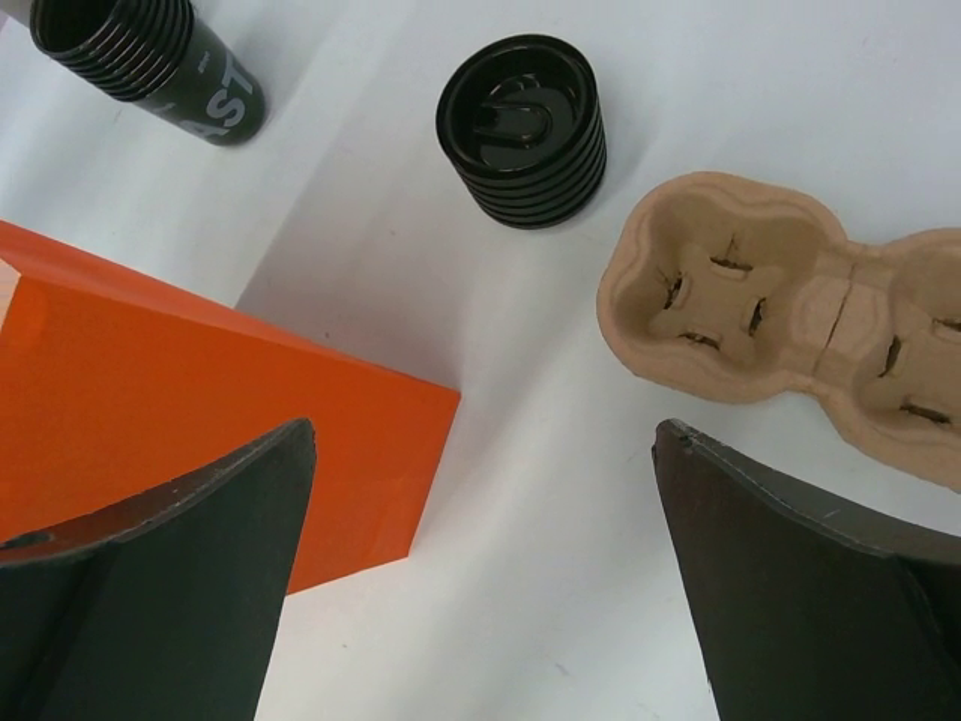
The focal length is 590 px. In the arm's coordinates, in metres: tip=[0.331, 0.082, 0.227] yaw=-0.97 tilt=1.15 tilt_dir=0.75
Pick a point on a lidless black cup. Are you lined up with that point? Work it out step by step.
Lidless black cup: at (147, 53)
Where the gripper would land if lowered straight down: (599, 474)
Offset right in the image ≈ -0.259 m
Offset up in the image ≈ 0.265 m
Image right, in the arm's axes = (cos(yaw), sin(yaw)) = (cos(-0.97), sin(-0.97)) = (0.565, -0.825)
Image up, in the arm's axes = (-sin(yaw), cos(yaw)) = (0.825, 0.565)
Move = offset right × image right + offset up × image up = -0.259 × (0.565, -0.825) + 0.265 × (0.825, 0.565) = (0.072, 0.363) m
Target = tip + move = (0.331, 0.082) + (0.072, 0.363) = (0.403, 0.445) m
Distance to move = √(0.072² + 0.363²) = 0.370 m
Lined up (within 0.02 m)? 0.370 ≥ 0.02, so no
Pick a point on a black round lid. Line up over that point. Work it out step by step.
Black round lid: at (518, 111)
Where the gripper would land if lowered straight down: (599, 474)
Offset right in the image ≈ -0.027 m
Offset up in the image ≈ 0.200 m
Image right, in the arm's axes = (cos(yaw), sin(yaw)) = (cos(-0.97), sin(-0.97)) = (0.565, -0.825)
Image up, in the arm's axes = (-sin(yaw), cos(yaw)) = (0.825, 0.565)
Move = offset right × image right + offset up × image up = -0.027 × (0.565, -0.825) + 0.200 × (0.825, 0.565) = (0.150, 0.135) m
Target = tip + move = (0.331, 0.082) + (0.150, 0.135) = (0.481, 0.217) m
Distance to move = √(0.150² + 0.135²) = 0.202 m
Lined up already (within 0.02 m)? 0.202 ≥ 0.02, so no
